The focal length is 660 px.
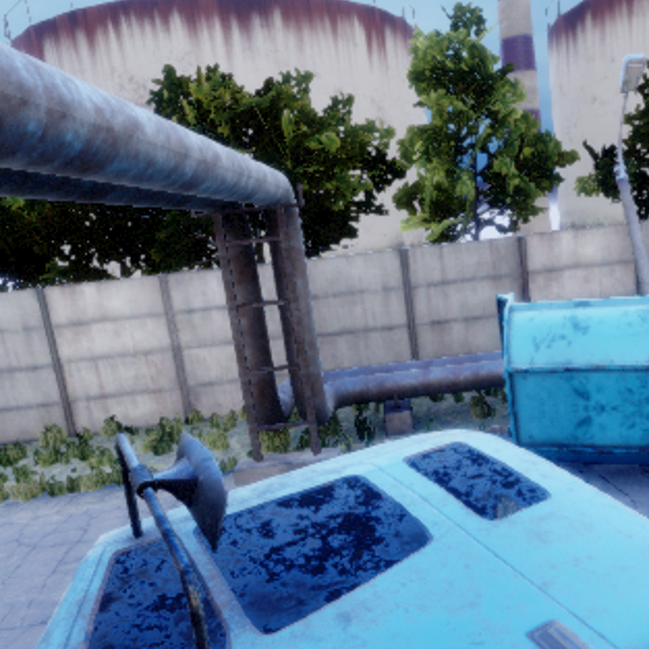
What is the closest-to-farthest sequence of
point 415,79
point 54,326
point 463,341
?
point 463,341 < point 54,326 < point 415,79

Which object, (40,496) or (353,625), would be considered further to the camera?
(40,496)

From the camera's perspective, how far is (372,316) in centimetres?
1641

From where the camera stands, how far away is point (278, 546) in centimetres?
314

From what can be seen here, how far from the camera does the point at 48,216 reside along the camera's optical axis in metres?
19.6

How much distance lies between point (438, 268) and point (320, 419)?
564cm

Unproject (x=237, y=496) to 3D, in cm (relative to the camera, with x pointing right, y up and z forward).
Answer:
(-34, -71, 279)

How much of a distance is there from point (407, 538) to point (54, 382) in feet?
51.6

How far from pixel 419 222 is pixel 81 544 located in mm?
14263

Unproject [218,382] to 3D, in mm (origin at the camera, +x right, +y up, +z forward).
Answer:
(-2501, -1500, 17169)

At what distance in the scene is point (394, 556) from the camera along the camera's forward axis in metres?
3.47

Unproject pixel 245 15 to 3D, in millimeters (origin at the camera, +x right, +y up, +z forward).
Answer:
(-7884, 33566, 77182)

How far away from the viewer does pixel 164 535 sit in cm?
180

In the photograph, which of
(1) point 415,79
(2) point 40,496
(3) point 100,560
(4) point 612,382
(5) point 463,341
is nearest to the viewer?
(3) point 100,560

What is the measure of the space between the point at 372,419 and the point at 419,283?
3.56m

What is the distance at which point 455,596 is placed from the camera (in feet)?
6.53

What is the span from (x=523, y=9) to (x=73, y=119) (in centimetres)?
7708

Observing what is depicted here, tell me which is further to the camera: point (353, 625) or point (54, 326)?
point (54, 326)

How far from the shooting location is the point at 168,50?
77.6 m

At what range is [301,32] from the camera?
7897 centimetres

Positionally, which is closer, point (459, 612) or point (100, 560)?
point (459, 612)

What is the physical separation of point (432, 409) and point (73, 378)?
8.88 metres

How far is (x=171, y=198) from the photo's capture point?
8.20 meters
